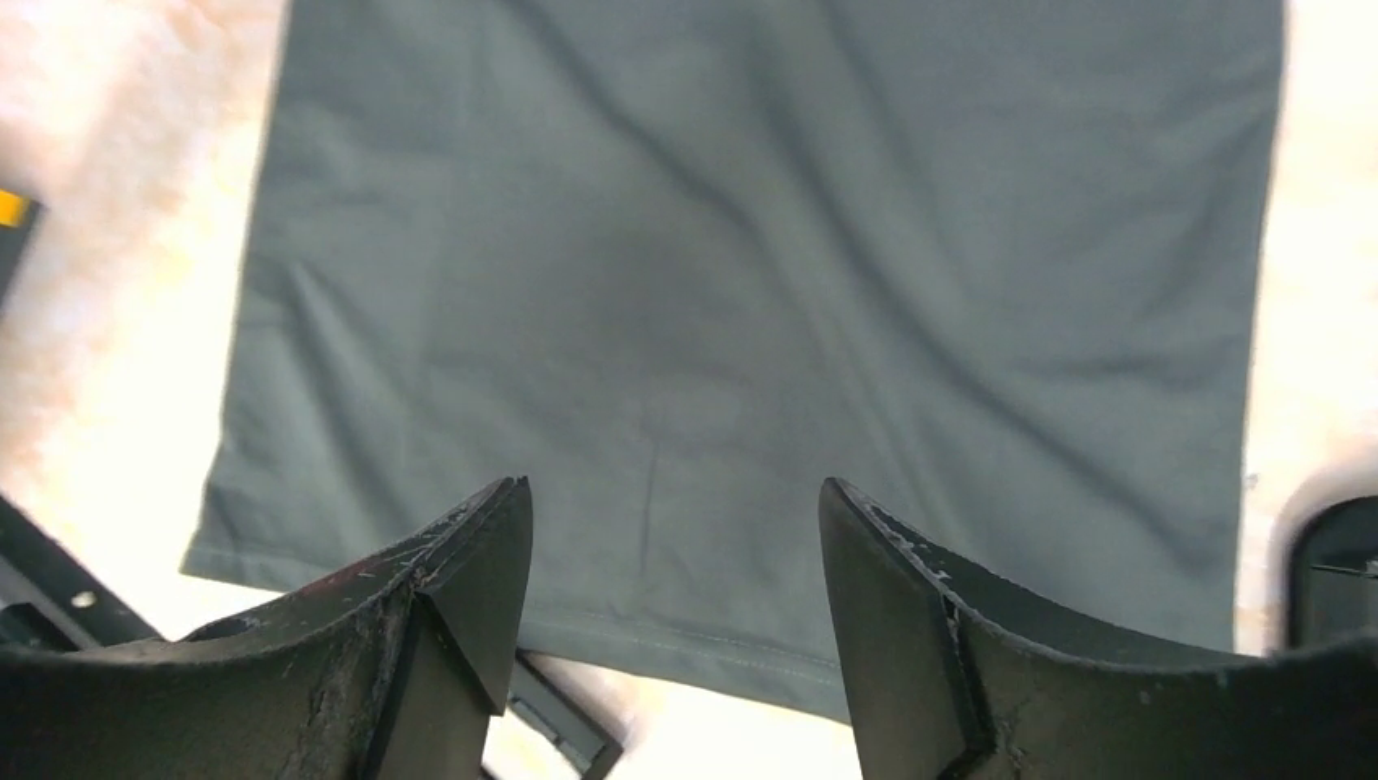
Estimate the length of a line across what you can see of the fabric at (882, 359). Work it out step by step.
Physical size: about 41.4 cm
Endpoints: (231, 359), (1247, 359)
Size in pixels = 1247 - 231 = 1016 px
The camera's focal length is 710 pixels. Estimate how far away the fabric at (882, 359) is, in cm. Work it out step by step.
Distance from the camera = focal length * physical size / size in pixels = 710 * 41.4 / 1016 = 28.9 cm
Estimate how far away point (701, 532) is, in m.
0.28
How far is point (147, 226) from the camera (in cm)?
34.6
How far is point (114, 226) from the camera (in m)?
0.35
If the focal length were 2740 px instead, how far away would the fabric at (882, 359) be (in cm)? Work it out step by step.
Distance from the camera = focal length * physical size / size in pixels = 2740 * 41.4 / 1016 = 111.6 cm
